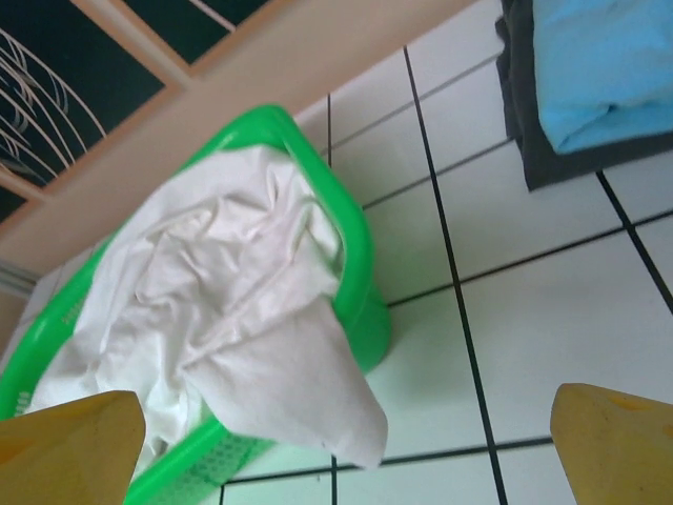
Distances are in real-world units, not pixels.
> Kindly provide the distance between pixel [494, 406] and pixel [485, 419].
0.3 inches
> Checking: how far is pixel [24, 211] from my camera right now?
26.5 inches
> From the camera's point of view, is pixel [297, 411] or pixel [494, 406] farther away?
pixel [494, 406]
> Pixel [166, 327] is how far from pixel [38, 303]?
24.8 inches
> I'd like the distance from the camera to pixel [38, 303].
29.3 inches
> Camera distance of pixel [216, 263]?
12.7 inches
